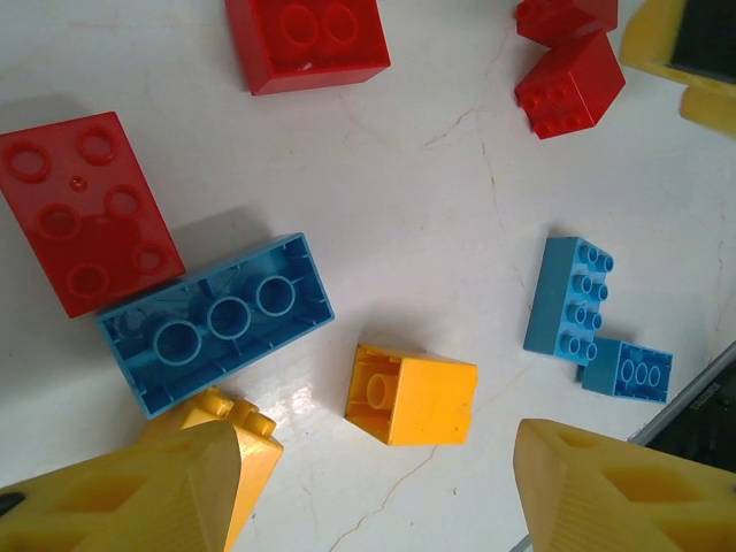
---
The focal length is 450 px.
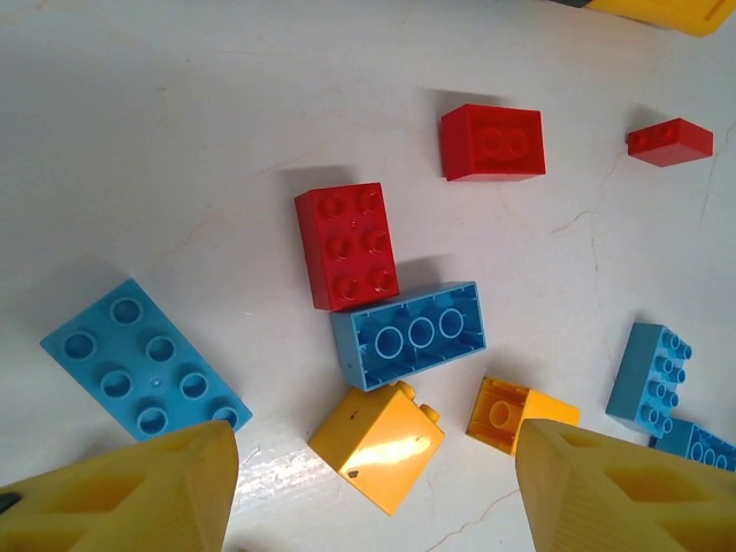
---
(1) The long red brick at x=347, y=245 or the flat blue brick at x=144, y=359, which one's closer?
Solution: The flat blue brick
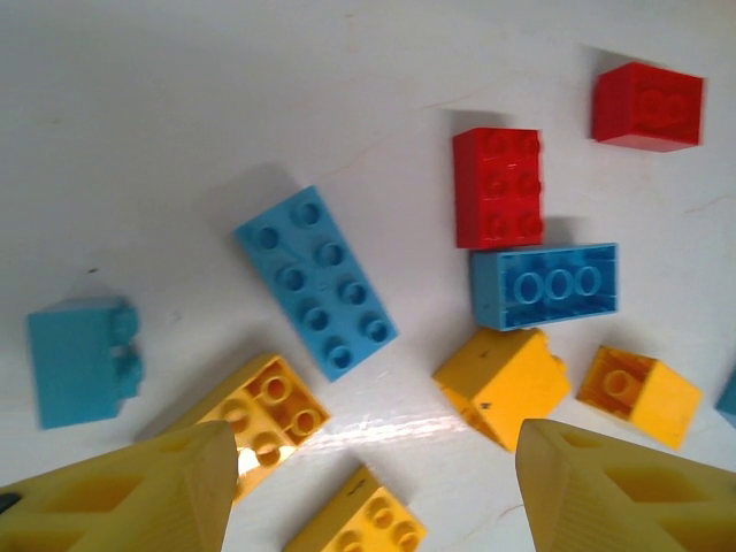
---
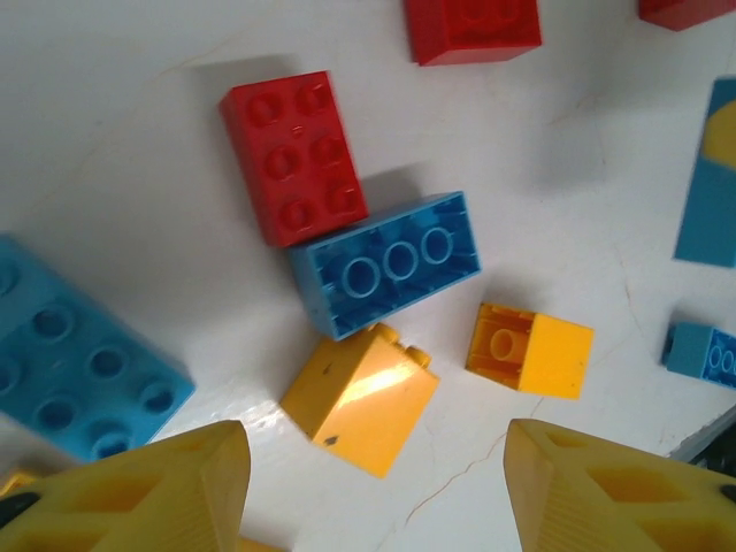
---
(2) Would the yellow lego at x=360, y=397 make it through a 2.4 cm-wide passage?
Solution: No
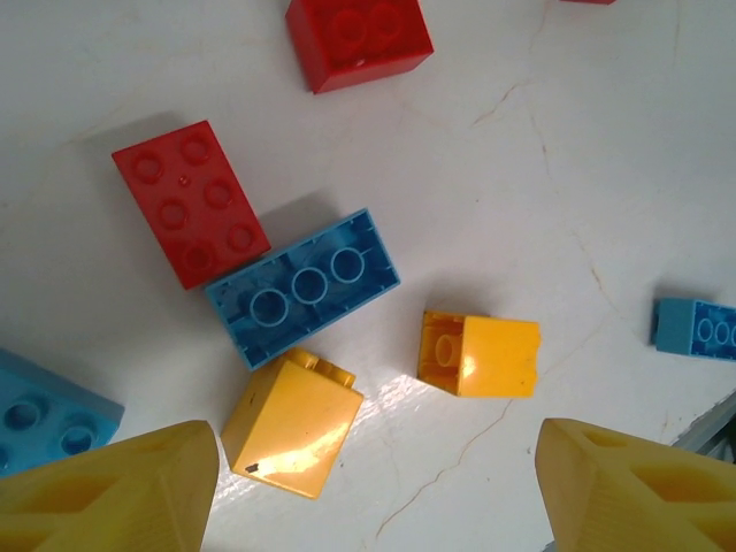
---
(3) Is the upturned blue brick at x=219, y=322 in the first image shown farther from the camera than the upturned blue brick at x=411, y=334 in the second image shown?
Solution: No
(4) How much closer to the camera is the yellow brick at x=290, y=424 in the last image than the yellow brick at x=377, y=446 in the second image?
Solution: 2.3 cm
